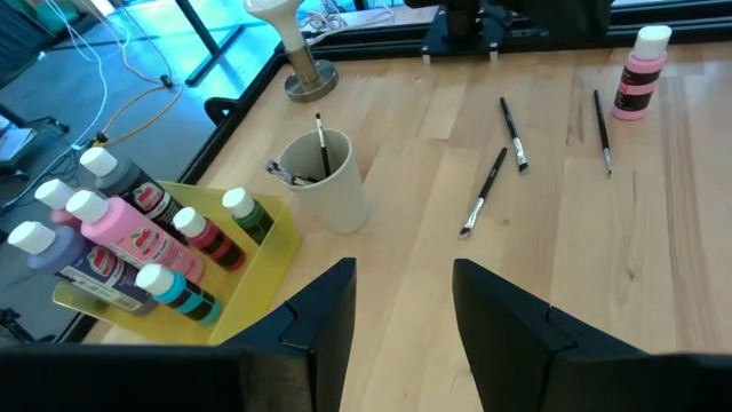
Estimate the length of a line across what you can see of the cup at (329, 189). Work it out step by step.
Real span: about 12.2 cm
Edge pixels: (307, 134), (347, 233)
Apparent span = sqrt((347 - 307)^2 + (233 - 134)^2) = 107 px
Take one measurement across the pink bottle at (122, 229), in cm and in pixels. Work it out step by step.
Real span: about 16.0 cm
Edge pixels: (71, 199), (200, 275)
Apparent span = sqrt((200 - 71)^2 + (275 - 199)^2) = 150 px
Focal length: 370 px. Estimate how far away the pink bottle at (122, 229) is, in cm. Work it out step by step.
Distance from the camera = focal length * real span / apparent span = 370 * 16.0 / 150 = 39.5 cm
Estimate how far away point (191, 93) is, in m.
2.67
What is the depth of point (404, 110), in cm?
55.6
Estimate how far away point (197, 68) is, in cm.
285.0
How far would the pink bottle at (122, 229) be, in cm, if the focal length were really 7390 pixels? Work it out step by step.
Distance from the camera = focal length * real span / apparent span = 7390 * 16.0 / 150 = 788.3 cm
